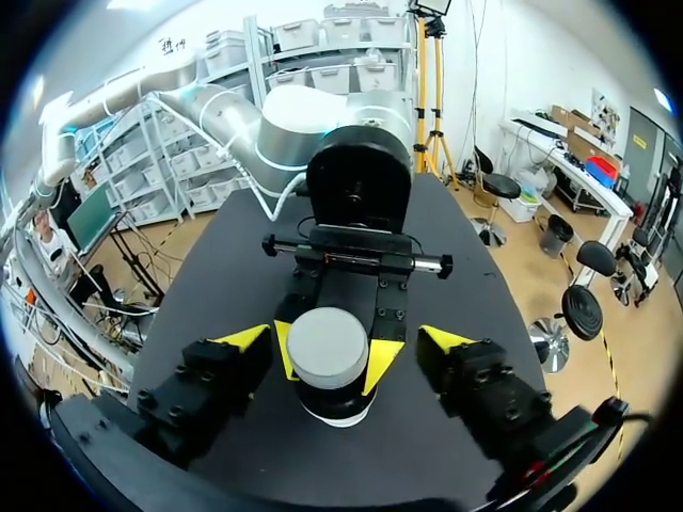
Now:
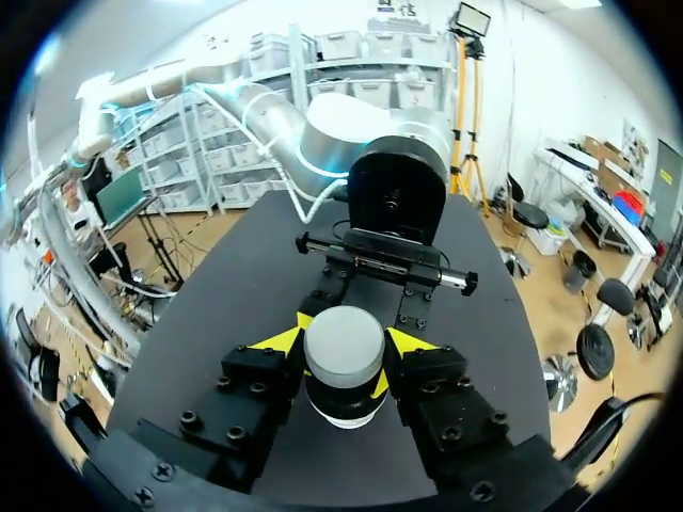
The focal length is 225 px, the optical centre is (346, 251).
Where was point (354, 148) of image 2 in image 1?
[314, 139]
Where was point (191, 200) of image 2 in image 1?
[160, 209]
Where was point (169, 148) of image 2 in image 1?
[132, 160]
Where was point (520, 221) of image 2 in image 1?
[491, 192]
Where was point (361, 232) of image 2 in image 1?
[327, 227]
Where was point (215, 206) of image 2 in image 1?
[184, 212]
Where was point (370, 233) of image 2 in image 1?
[337, 227]
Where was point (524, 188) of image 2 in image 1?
[492, 159]
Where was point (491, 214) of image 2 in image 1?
[461, 187]
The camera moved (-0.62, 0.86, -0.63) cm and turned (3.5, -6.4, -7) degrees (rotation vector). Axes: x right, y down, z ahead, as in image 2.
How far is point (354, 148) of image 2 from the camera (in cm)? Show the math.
In image 1: (314, 139)
Lens distortion: too large to triangulate
Estimated depth ≈ 27.2 cm
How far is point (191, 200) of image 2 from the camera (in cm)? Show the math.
In image 1: (160, 209)
Lens distortion: too large to triangulate
Estimated depth ≈ 230.1 cm
